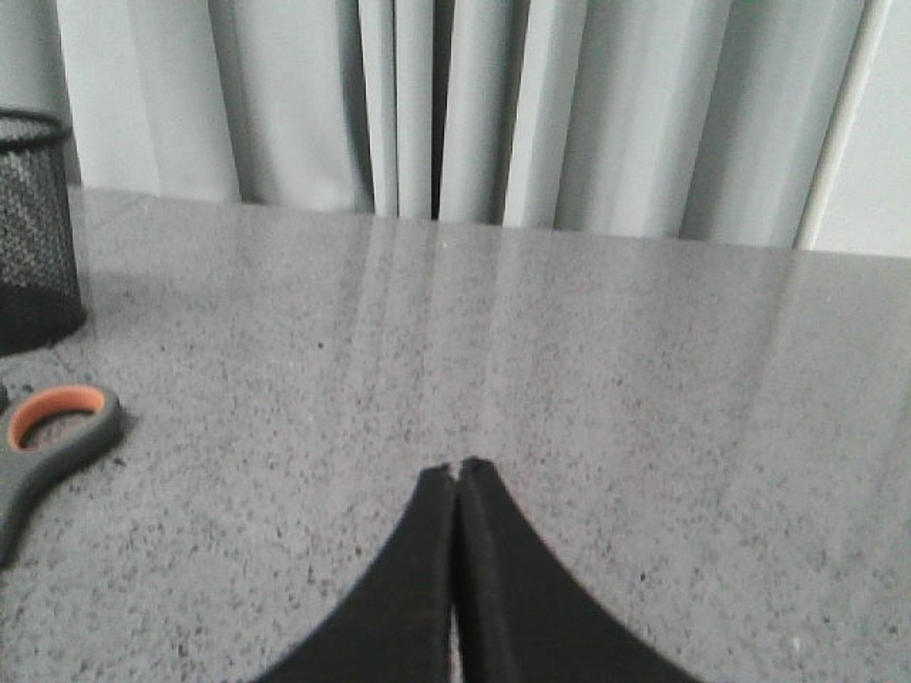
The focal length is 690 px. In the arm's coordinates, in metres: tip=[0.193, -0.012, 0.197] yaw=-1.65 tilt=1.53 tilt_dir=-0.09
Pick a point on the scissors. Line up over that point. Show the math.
Scissors: pixel (30, 470)
Going straight down, the gripper lands: below the image
Gap right in the image ~ -0.141 m
Gap up in the image ~ 0.107 m
Image right, in the arm's axes = (cos(yaw), sin(yaw)) = (cos(-1.65), sin(-1.65)) = (-0.079, -0.997)
Image up, in the arm's axes = (-sin(yaw), cos(yaw)) = (0.997, -0.079)
Move = gap right * image right + gap up * image up = -0.141 * (-0.079, -0.997) + 0.107 * (0.997, -0.079) = (0.118, 0.132) m
Goal = tip + move = (0.193, -0.012) + (0.118, 0.132) = (0.311, 0.120) m
Distance to move = sqrt(0.118**2 + 0.132**2) = 0.177 m
Lined up already (within 0.02 m)? 0.177 >= 0.02, so no
